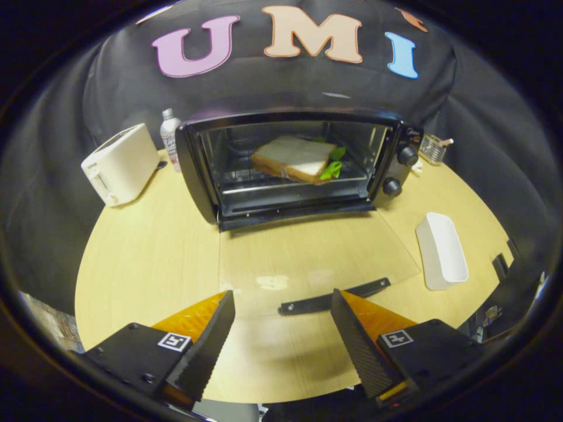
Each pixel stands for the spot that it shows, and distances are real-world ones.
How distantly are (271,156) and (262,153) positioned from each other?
1.7 cm

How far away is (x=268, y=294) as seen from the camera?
0.22 metres

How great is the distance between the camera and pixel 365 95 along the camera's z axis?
0.54 metres

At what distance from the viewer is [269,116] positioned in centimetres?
18.2

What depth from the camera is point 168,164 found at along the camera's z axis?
49.2 centimetres

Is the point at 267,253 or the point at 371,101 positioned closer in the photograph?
the point at 267,253

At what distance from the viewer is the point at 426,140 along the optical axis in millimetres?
477

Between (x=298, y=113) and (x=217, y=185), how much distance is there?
0.15m

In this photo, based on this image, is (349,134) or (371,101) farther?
(371,101)

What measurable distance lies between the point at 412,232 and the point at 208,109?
402 mm

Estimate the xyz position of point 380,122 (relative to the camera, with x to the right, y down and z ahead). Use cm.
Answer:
(12.9, -13.6, 20.2)

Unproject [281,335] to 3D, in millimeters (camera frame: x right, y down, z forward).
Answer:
(-1, 165, 177)

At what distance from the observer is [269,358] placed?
0.15m

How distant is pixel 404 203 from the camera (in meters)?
0.35

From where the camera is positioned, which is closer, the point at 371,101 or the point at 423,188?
the point at 423,188

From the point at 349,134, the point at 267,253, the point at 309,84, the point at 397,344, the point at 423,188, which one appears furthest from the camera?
the point at 309,84

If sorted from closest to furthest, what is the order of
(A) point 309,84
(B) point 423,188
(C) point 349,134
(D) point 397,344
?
(D) point 397,344 → (C) point 349,134 → (B) point 423,188 → (A) point 309,84

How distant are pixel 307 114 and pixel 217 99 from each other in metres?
0.52

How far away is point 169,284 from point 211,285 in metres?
0.07

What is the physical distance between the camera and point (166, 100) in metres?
0.47

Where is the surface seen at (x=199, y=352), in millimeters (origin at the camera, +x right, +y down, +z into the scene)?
(-38, 73, 58)

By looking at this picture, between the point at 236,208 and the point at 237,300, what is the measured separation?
0.507 feet

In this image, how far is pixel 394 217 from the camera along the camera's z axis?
12.48 inches
